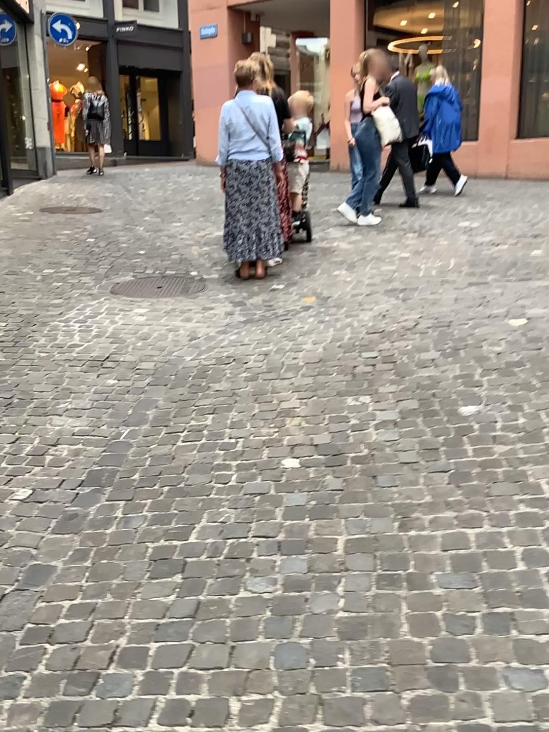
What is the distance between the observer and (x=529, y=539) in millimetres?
2470

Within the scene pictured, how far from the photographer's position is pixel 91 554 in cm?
265

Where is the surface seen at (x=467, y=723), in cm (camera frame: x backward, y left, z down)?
(-179, -43, 80)

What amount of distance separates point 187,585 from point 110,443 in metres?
1.20

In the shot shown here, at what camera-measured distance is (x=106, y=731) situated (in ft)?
6.16

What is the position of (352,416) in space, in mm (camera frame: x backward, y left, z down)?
(-3525, -336, 218)

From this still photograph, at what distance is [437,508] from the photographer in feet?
8.88

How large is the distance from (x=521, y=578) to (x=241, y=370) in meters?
2.22

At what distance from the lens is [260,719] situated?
1.87m

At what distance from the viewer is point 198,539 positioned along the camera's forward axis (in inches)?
106

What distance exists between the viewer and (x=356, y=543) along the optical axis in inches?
101

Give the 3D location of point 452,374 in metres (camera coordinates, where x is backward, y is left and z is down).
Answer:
(-3.88, -0.84, 0.04)

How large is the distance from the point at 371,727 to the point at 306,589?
57 centimetres

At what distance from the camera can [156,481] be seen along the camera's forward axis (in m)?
3.13

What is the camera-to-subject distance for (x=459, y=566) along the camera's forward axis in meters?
2.38
